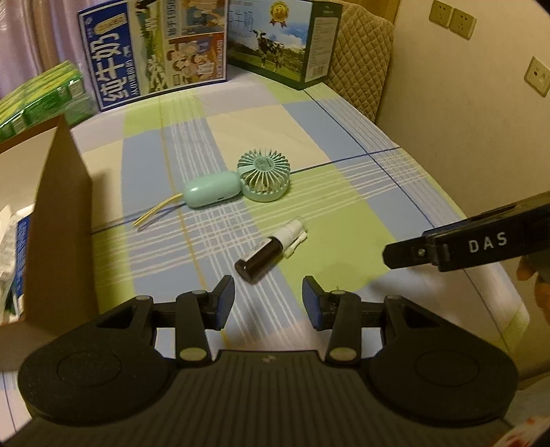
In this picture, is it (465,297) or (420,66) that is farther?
(420,66)

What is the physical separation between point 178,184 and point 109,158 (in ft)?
0.463

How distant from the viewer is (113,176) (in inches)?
12.32

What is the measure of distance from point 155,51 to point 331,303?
0.504m

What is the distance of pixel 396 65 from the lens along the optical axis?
2.485ft

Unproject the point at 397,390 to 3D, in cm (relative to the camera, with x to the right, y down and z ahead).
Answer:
(2.9, 3.9, 4.3)

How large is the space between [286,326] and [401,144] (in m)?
0.942

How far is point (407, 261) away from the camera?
157mm

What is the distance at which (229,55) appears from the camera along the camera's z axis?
21.73 inches

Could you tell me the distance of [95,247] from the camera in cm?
24.8

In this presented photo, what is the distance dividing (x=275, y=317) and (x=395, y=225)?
19.5 centimetres

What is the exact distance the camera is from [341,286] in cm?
25.1

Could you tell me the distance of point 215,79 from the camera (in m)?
0.484

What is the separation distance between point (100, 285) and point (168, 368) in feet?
0.759

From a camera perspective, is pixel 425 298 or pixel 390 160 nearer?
pixel 425 298

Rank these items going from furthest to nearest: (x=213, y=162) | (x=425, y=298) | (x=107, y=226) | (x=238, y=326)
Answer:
1. (x=213, y=162)
2. (x=107, y=226)
3. (x=425, y=298)
4. (x=238, y=326)

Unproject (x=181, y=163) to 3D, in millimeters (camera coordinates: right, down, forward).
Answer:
(-122, -77, 338)

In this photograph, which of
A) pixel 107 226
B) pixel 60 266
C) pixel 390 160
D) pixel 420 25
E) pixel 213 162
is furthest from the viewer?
pixel 420 25

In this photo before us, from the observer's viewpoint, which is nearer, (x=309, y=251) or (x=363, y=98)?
(x=309, y=251)

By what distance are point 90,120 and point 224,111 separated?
0.914 ft

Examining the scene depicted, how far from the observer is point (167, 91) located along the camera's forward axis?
455mm

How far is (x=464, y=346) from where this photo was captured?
2.00 inches

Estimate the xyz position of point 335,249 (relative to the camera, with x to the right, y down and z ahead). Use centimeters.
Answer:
(7.3, 3.4, 27.7)
